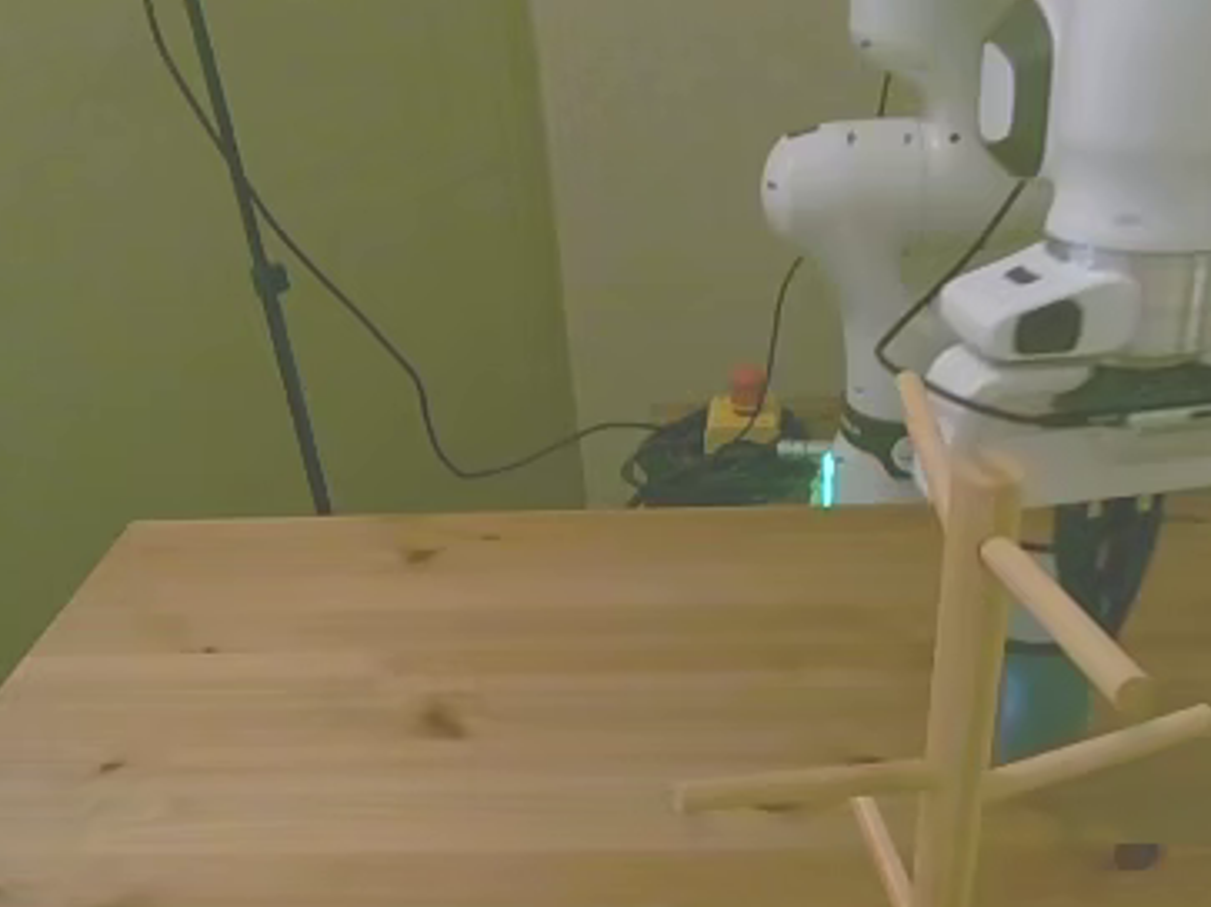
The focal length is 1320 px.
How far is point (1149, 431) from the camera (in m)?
0.629
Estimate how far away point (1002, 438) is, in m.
0.614
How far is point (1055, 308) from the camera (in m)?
0.574
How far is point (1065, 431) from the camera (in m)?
0.620
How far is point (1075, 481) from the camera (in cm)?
63.3
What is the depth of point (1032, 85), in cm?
59.4
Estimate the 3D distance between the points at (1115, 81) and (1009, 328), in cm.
10.6
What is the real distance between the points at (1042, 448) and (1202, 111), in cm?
15.8
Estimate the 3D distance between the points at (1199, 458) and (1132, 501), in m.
0.037
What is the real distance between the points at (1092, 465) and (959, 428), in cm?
7.6
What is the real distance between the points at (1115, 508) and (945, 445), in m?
0.108
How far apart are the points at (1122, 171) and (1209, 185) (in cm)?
3.7
